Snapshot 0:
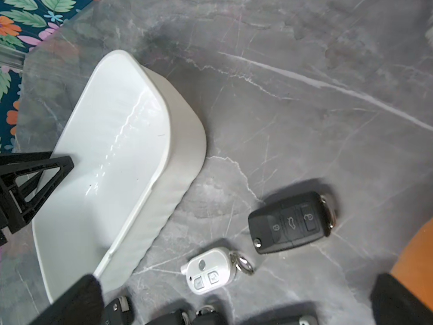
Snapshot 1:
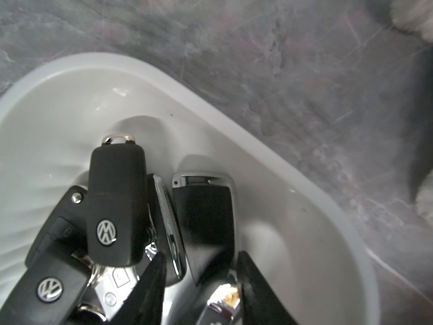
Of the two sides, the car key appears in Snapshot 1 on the left.
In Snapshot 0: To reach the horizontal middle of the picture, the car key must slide left.
